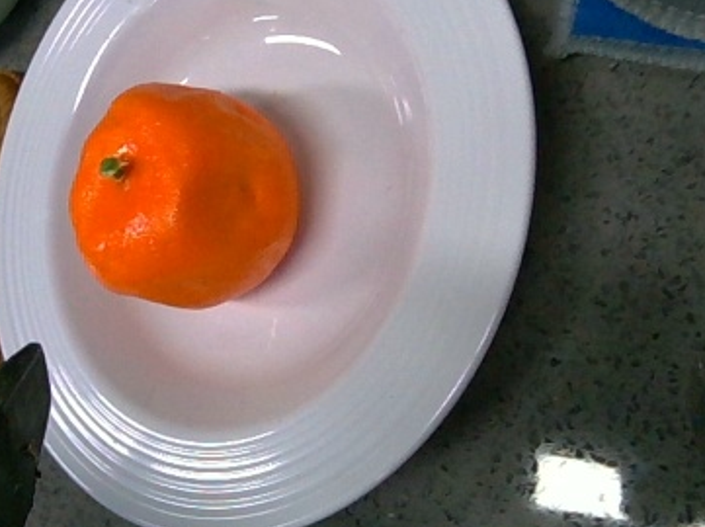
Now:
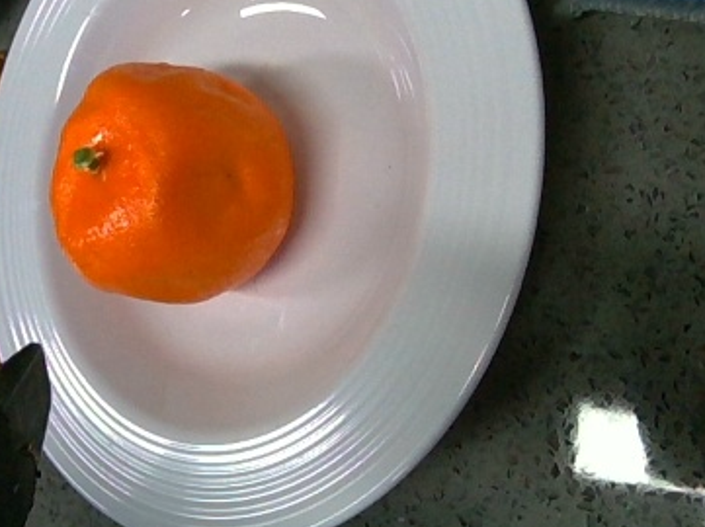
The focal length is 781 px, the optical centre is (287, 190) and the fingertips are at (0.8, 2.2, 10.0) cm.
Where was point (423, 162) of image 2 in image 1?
[423, 183]
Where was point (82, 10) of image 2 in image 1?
[103, 34]
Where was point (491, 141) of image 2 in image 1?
[487, 165]
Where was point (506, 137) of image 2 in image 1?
[501, 161]
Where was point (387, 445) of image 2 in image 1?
[382, 440]
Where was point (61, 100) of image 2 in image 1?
[77, 116]
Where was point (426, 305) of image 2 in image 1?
[423, 311]
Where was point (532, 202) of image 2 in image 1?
[522, 222]
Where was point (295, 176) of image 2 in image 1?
[300, 194]
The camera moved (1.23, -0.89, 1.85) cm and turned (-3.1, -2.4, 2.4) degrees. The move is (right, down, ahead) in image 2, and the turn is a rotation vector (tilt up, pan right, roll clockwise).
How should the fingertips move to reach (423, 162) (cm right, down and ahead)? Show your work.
Same point in image 1: (423, 183)
Lens distortion: small
With the camera's turn undone = (423, 183) rotated by (3.1, 2.4, -2.4) degrees = (456, 134)
Parallax in x = 456 - 423 = 33 px
Pixels from centre = 456 - 287 = 169 px
Depth = (focal length × move right - pixels from centre × move ahead) / parallax = (781 × 1.23 - 169 × 1.85) / 33 = (960.63 - 312.65) / 33 = 647.98 / 33 = 19.6 cm
Right of the camera = (x - centre x) × depth / focal length = (423 - 287) × 19.6 / 781 = 3.4 cm
Down from the camera = (y - centre y) × depth / focal length = (162 - 190) × 19.6 / 781 = -0.7 cm
From the fingertips = (right, down, depth) - fingertips = (3.4, -0.7, 19.6) - (0.8, 2.2, 10.0) = (2.6, -2.9, 9.6) cm
Would closing now pinch that exact spot? no
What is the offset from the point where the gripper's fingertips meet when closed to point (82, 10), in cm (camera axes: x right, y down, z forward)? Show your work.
Same point in image 1: (103, 34)
Lens distortion: small
With the camera's turn undone = (103, 34) rotated by (3.1, 2.4, -2.4) degrees = (128, -2)
Parallax in x = 128 - 82 = 46 px
Pixels from centre = 128 - 287 = -159 px
Depth = (focal length × move right - pixels from centre × move ahead) / parallax = (781 × 1.23 - (-159) × 1.85) / 46 = (960.63 - (-294.15)) / 46 = 1254.78 / 46 = 27.3 cm
Right of the camera = (x - centre x) × depth / focal length = (82 - 287) × 27.3 / 781 = -7.2 cm
Down from the camera = (y - centre y) × depth / focal length = (10 - 190) × 27.3 / 781 = -6.3 cm
From the fingertips = (right, down, depth) - fingertips = (-7.2, -6.3, 27.3) - (0.8, 2.2, 10.0) = (-8.0, -8.5, 17.3) cm
Would closing now pinch that exact spot? no
